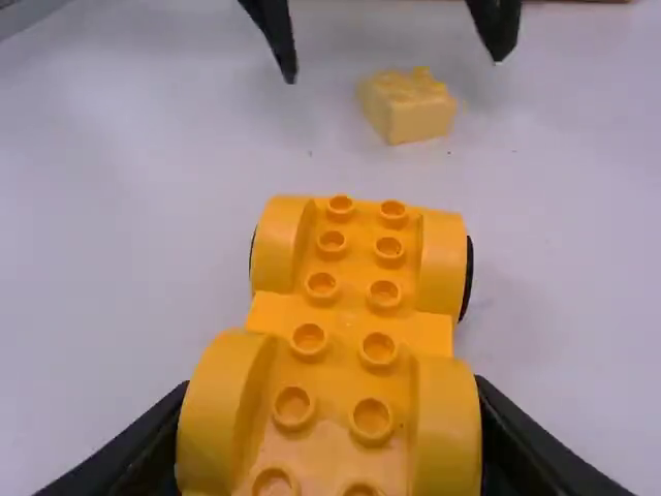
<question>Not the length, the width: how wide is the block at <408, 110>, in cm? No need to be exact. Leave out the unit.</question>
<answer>5</answer>
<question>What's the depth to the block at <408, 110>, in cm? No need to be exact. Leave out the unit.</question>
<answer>18</answer>
